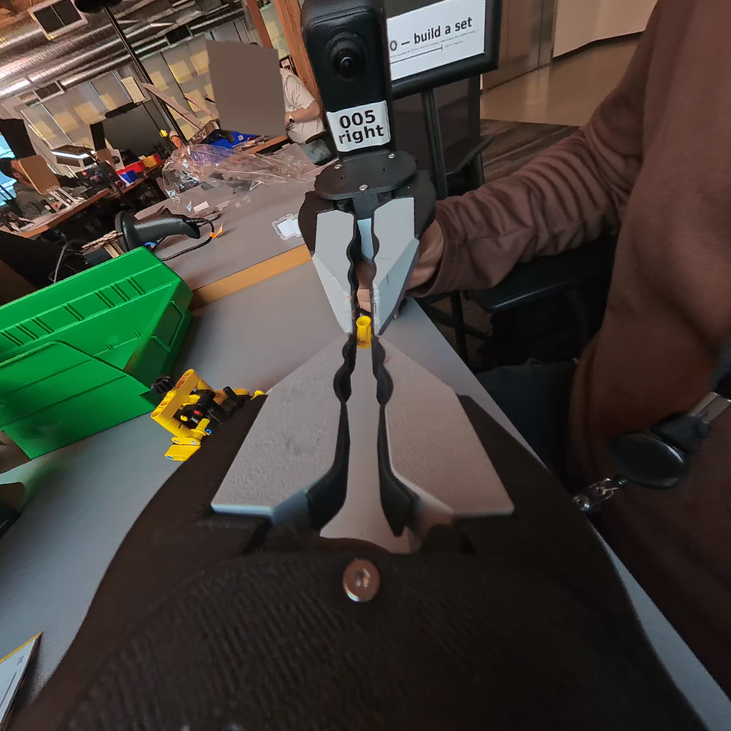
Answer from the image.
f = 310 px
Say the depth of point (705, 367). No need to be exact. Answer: 15 cm
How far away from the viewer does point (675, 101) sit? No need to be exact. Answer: 17 cm
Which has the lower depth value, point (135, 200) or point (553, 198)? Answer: point (553, 198)
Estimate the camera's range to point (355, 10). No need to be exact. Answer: 15 cm
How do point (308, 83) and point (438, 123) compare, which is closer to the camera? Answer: point (438, 123)
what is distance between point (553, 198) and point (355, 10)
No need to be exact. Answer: 24 cm
